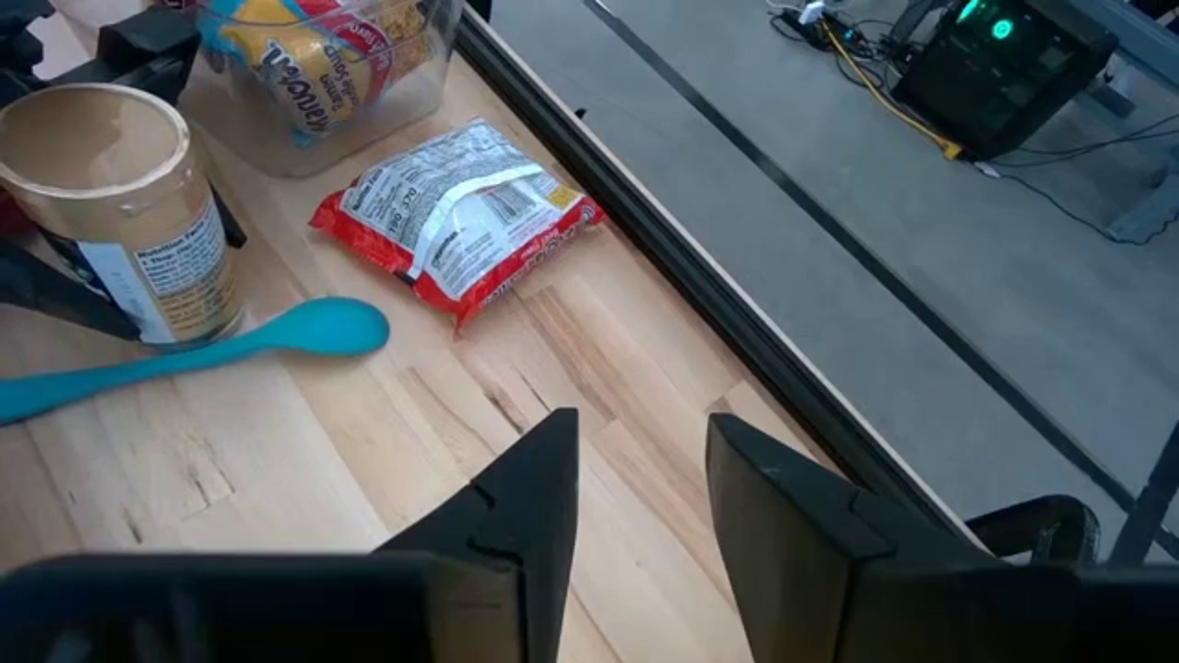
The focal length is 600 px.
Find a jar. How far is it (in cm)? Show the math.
Position in the image: (120, 203)
Endpoints: (81, 249), (193, 145)
Size in the image = sqrt((193 - 81)^2 + (249 - 145)^2) = 153 px
Physical size ≈ 5.4 cm
Distance = focal length * physical size / size in the image = 600 * 5.4 / 153 = 21.2 cm
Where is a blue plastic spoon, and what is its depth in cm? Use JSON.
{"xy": [205, 356], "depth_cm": 28.8}
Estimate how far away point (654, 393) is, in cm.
35.3
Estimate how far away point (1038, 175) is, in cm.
250.9
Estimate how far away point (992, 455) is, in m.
1.599
